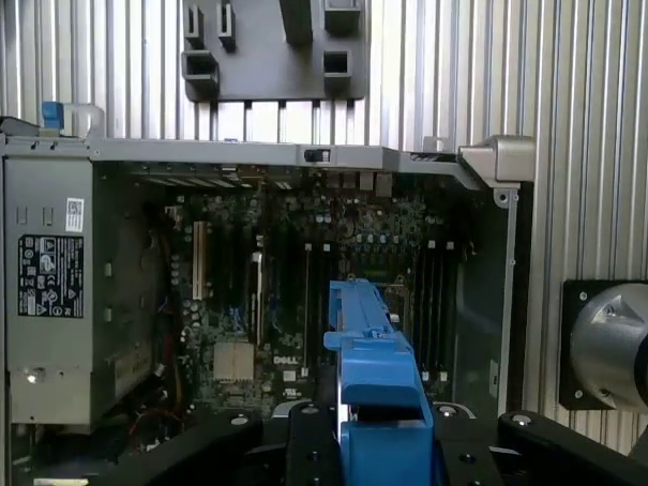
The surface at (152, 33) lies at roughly 48.6 centimetres from the camera.
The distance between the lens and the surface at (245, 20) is 48.3 centimetres.
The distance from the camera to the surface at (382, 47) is 49.3 centimetres.
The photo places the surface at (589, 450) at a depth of 9.5 centimetres.
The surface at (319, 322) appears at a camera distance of 47.9 centimetres.
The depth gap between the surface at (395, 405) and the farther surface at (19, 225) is 22.3 centimetres.
